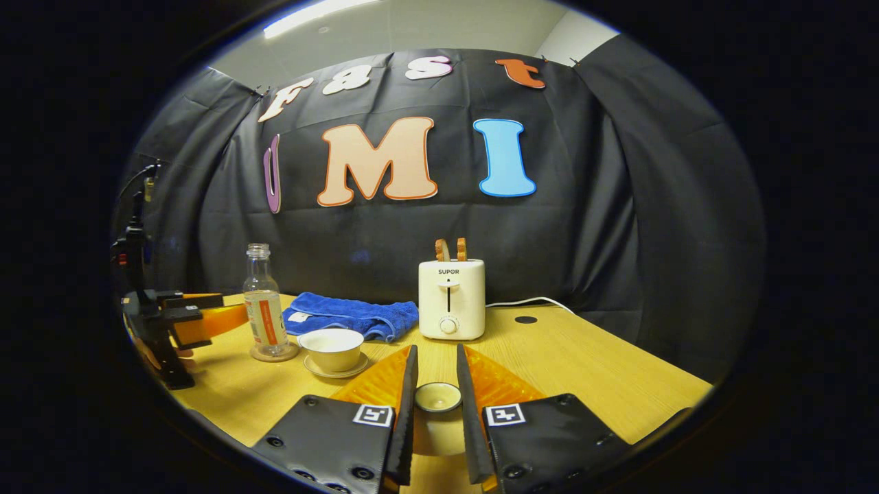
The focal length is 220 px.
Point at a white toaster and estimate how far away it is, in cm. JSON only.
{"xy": [453, 278], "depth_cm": 38.3}
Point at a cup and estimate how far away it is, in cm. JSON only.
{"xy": [331, 344], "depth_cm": 25.5}
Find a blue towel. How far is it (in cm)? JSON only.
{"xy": [380, 321], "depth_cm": 41.1}
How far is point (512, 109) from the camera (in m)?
0.569
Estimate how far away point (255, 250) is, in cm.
25.1
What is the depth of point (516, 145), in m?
0.569
